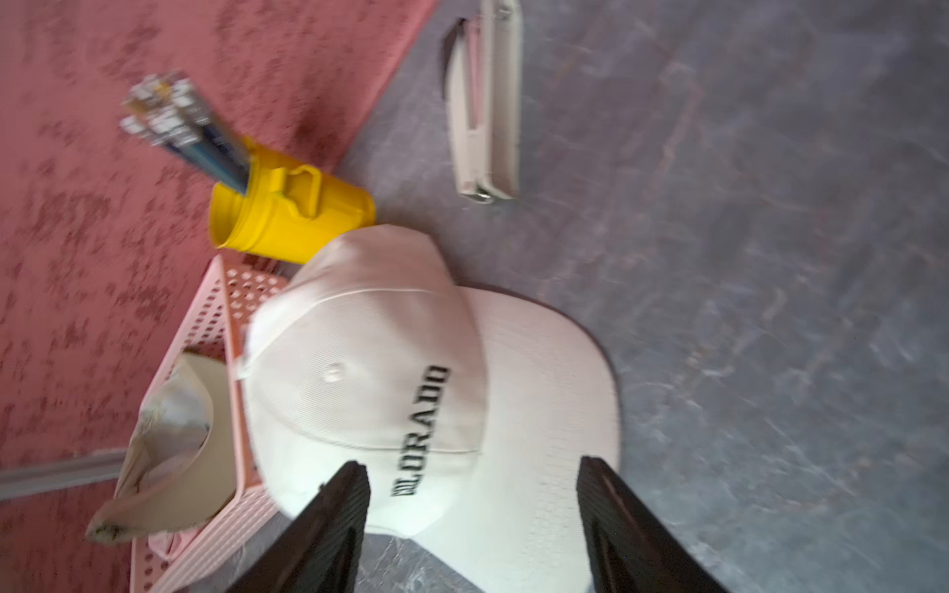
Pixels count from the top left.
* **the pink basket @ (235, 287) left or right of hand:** left
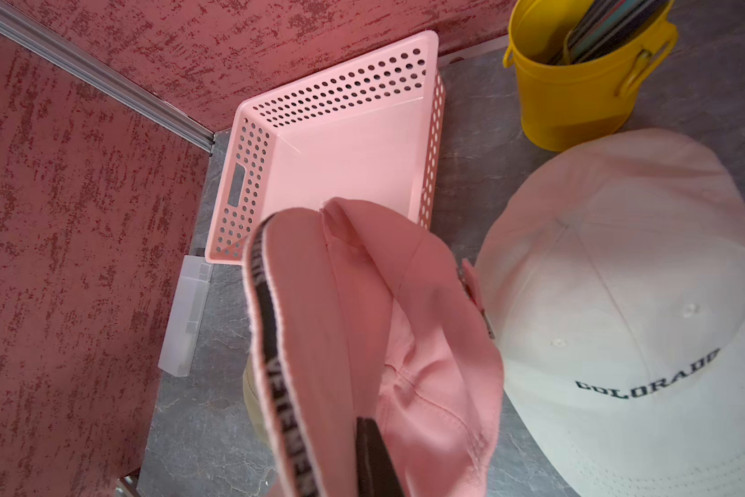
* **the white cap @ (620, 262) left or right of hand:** right
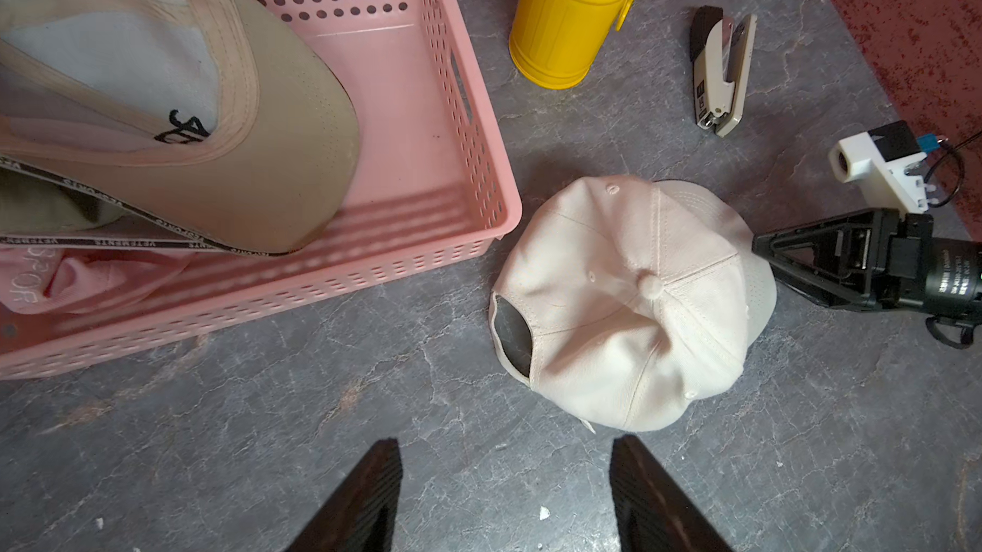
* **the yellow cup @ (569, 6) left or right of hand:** right
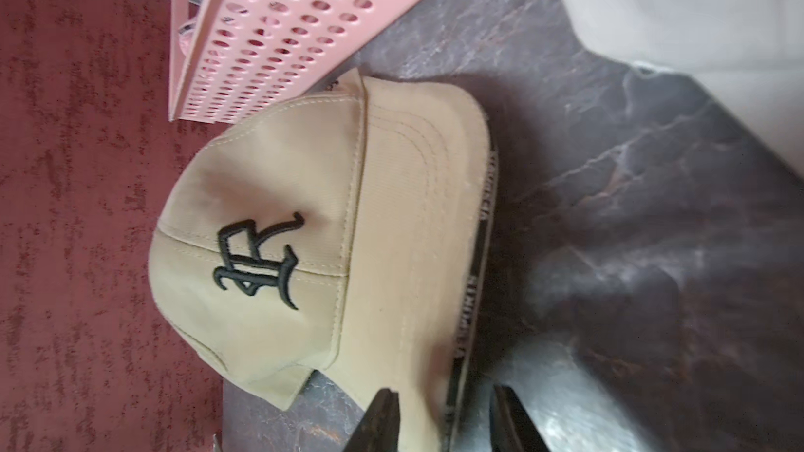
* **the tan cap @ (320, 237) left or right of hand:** left
